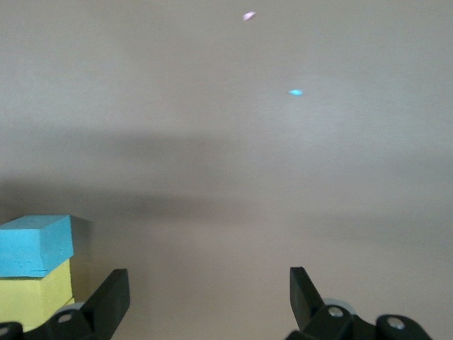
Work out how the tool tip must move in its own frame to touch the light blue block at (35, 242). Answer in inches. 8.3 inches left / 1.6 inches down / 5.9 inches forward
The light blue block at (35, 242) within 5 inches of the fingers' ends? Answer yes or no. no
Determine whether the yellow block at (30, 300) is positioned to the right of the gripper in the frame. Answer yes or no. no
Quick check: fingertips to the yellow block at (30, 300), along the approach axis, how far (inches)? roughly 6.0 inches
